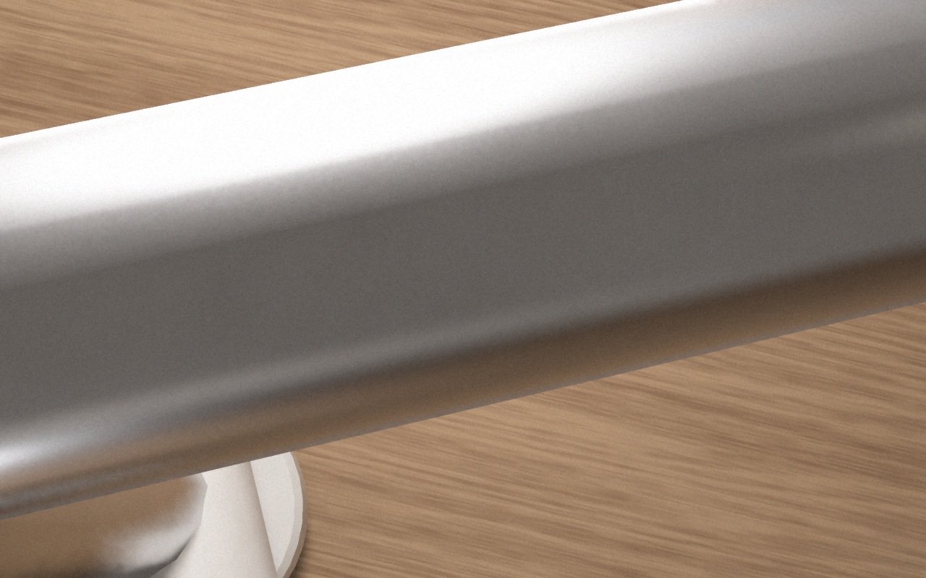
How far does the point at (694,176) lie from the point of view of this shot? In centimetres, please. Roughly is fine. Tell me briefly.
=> The camera is 30 cm from the point at (694,176).
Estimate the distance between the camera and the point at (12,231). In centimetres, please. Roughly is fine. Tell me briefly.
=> Approximately 28 cm.
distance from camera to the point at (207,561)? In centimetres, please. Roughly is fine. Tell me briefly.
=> Looks like 67 cm.
